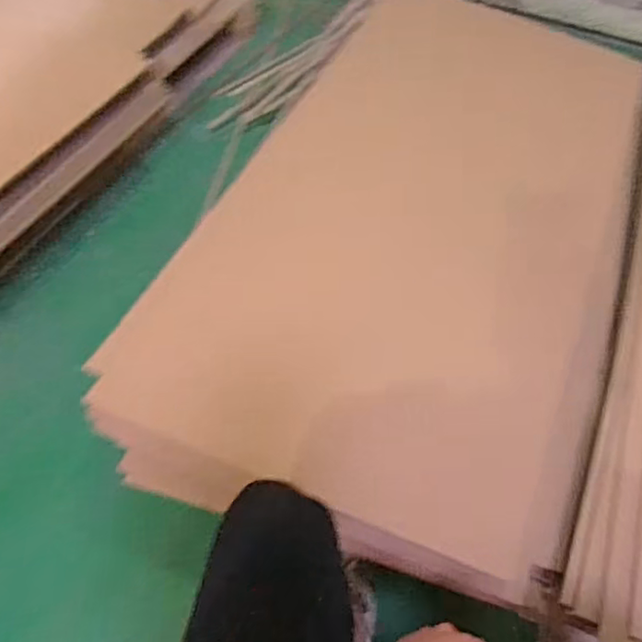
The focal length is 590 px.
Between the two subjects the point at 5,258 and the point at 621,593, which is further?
the point at 5,258

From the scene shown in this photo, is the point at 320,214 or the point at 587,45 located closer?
the point at 320,214

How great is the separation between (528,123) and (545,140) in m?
0.063

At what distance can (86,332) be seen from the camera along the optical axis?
5.090ft

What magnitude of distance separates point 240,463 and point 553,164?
0.899 metres

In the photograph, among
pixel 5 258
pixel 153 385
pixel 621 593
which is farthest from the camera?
pixel 5 258

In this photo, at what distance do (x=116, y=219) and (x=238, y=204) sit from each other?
50.4 centimetres

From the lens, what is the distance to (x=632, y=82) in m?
1.311

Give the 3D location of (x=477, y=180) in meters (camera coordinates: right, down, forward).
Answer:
(0.349, -0.311, 1.268)

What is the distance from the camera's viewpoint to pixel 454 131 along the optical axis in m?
1.316

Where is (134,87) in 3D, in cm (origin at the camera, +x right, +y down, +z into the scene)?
(-42.4, -54.9, 144.8)

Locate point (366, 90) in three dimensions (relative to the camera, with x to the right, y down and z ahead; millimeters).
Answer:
(111, -529, 1352)

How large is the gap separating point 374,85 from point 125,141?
609mm

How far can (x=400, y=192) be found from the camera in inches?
49.99

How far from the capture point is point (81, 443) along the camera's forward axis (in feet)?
5.068

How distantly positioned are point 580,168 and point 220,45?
3.261 feet

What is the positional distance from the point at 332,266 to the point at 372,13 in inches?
28.78

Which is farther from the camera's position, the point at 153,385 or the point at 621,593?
the point at 153,385

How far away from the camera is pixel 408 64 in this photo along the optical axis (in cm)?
141.6

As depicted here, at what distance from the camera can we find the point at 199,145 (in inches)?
65.17

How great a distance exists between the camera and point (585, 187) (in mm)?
1212

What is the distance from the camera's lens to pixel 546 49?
1427 mm

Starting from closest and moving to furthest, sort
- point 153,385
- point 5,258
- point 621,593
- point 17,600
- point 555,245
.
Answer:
point 621,593
point 153,385
point 555,245
point 5,258
point 17,600
